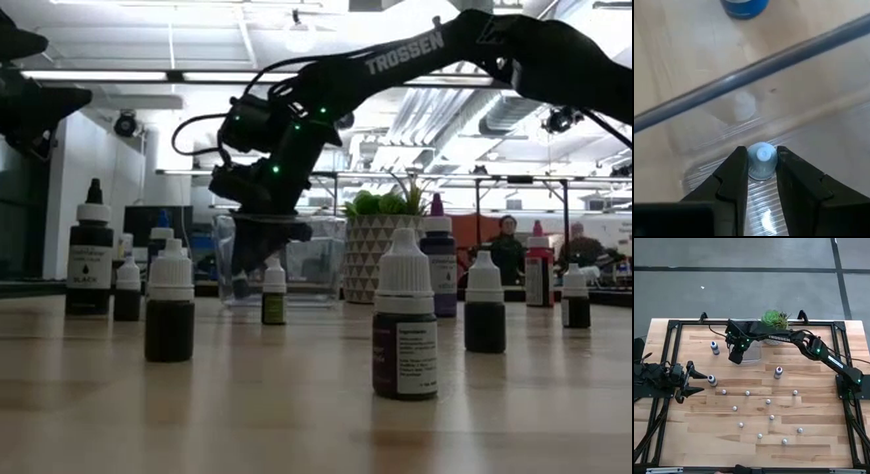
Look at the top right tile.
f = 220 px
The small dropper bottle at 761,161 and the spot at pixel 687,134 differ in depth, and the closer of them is the small dropper bottle at 761,161.
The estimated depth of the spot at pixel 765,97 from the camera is 148 mm.
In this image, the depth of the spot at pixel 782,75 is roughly 148 mm.
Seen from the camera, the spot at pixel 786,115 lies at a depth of 146 mm.
